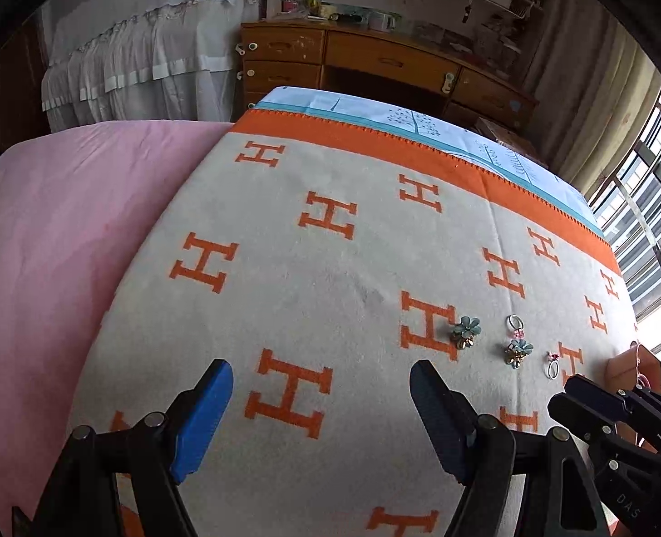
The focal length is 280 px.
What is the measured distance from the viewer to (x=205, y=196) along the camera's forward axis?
0.237 meters

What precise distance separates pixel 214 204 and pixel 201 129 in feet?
1.454

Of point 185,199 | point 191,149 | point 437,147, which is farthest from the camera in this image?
point 191,149

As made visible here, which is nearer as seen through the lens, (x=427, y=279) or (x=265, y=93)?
(x=427, y=279)

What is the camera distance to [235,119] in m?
1.175

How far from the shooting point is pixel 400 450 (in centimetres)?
14.0

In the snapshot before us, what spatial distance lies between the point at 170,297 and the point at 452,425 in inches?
7.48

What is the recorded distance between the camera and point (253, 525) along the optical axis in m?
0.103

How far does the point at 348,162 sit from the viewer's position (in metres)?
0.288

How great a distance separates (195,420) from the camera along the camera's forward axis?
0.237 ft

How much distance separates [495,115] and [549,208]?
0.797 m

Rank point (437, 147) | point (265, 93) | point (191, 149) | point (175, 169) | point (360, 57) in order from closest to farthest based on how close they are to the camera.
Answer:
point (437, 147) < point (175, 169) < point (191, 149) < point (360, 57) < point (265, 93)

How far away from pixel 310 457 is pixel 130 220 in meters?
0.440

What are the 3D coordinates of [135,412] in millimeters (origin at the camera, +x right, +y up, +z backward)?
(-125, -90, -128)

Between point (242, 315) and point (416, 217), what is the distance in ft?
0.583

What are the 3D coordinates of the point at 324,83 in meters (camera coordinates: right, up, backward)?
(-0.016, 0.751, -0.953)

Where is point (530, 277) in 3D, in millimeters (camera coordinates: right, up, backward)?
(207, -5, -235)

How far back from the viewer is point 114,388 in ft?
0.437

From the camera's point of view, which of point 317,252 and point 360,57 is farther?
point 360,57

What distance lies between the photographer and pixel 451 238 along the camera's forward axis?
0.800 ft

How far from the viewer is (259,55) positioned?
0.860 m

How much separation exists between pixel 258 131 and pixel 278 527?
1.261 ft

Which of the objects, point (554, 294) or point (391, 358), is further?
point (554, 294)
